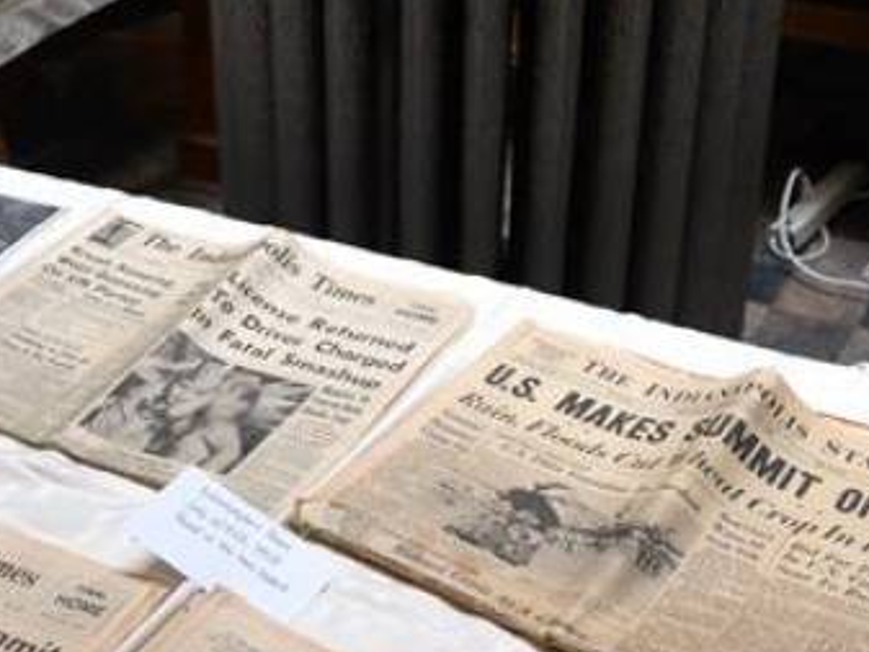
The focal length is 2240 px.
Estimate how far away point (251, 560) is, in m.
1.434
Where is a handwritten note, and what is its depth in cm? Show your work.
Pixel: (230, 545)
Edge pixels: (150, 503), (323, 588)
Size in pixels = √((323 − 150)² + (588 − 503)²) = 193 px
True size ≈ 12.4 cm
Distance from the camera = focal length × true size ÷ size in pixels = 2240 × 12.4 ÷ 193 = 143.9 cm
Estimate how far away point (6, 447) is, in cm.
155.6
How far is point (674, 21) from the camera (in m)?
2.075
